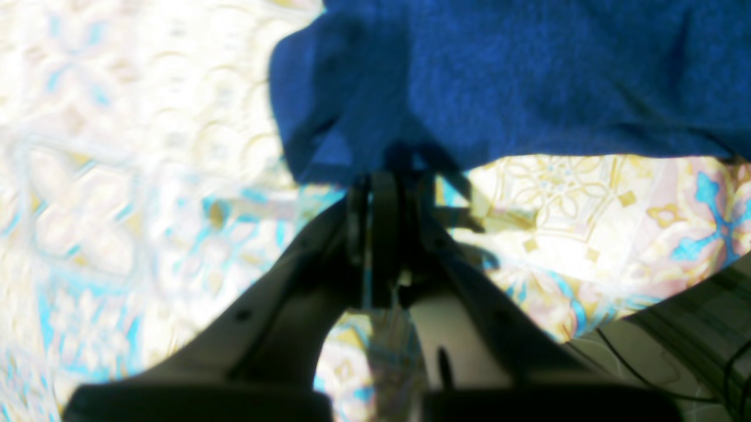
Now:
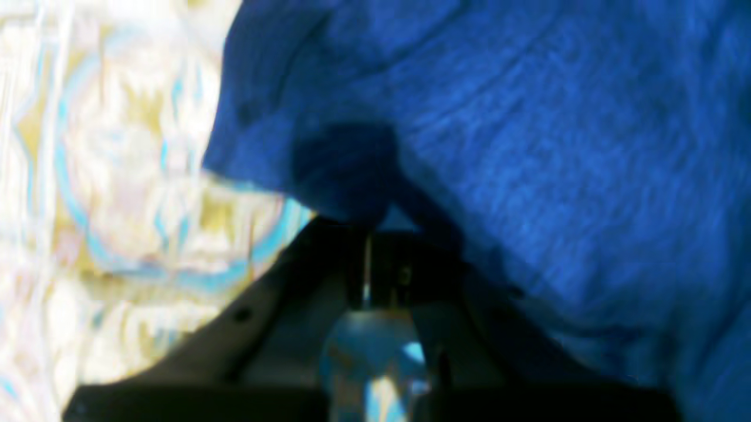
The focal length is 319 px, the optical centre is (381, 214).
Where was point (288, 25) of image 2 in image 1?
out of view
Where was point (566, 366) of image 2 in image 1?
on the gripper
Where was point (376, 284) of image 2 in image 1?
moved
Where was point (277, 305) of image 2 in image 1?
on the gripper
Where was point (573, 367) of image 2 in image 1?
on the gripper
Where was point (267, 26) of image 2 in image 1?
out of view
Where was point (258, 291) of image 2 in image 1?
on the gripper
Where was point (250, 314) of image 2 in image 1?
on the gripper
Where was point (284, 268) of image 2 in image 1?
on the gripper
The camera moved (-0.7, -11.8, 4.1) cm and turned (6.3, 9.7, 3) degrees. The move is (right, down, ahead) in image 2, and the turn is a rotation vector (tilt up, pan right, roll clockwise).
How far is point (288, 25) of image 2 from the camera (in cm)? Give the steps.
In image 1: out of view, so can't triangulate
Depth: about 9.6 cm
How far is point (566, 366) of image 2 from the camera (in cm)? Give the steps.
In image 1: it moves with the camera, so can't triangulate
Depth: about 5.5 cm
